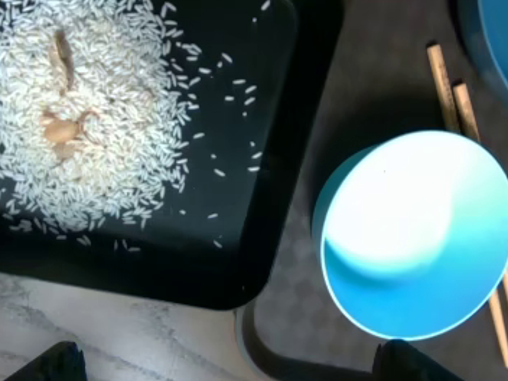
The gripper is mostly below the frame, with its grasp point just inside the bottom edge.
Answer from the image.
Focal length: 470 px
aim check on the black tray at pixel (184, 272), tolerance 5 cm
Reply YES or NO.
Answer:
NO.
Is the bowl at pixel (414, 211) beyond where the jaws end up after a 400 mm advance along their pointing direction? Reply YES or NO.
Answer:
NO.
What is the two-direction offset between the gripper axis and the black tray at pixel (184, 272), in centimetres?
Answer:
Go 2.5 cm to the left and 9.2 cm down.
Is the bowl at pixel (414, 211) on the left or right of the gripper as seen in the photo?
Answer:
Pretty sure it's right.
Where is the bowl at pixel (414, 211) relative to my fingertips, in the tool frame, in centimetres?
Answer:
The hand-frame displacement from the fingertips to the bowl at pixel (414, 211) is 12.2 cm to the right, 6.7 cm down and 19.8 cm forward.
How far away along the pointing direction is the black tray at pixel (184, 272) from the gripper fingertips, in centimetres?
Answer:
16.4 cm ahead.
